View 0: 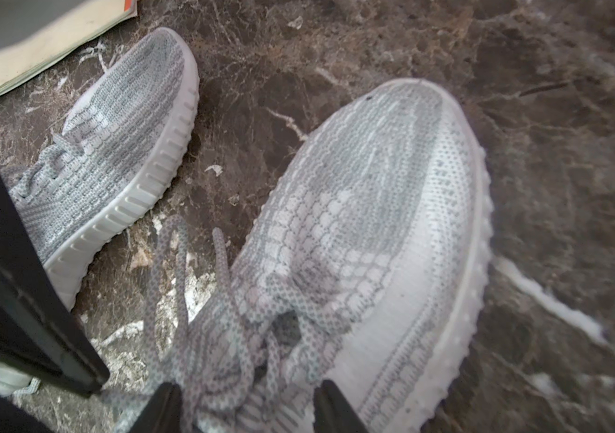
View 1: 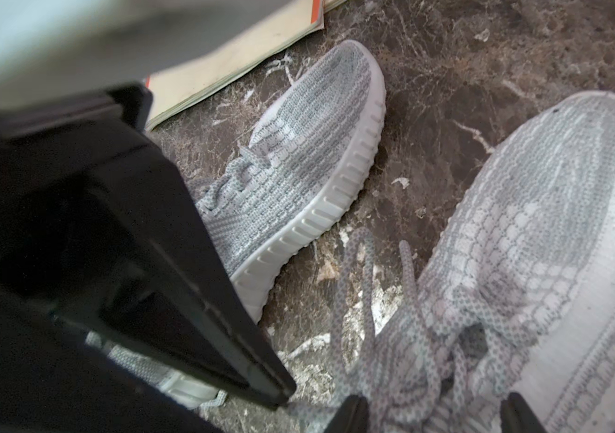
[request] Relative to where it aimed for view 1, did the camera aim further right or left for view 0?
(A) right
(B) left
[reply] A
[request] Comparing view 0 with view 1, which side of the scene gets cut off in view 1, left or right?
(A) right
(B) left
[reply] A
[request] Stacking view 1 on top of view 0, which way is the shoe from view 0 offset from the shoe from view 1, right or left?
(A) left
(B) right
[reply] A
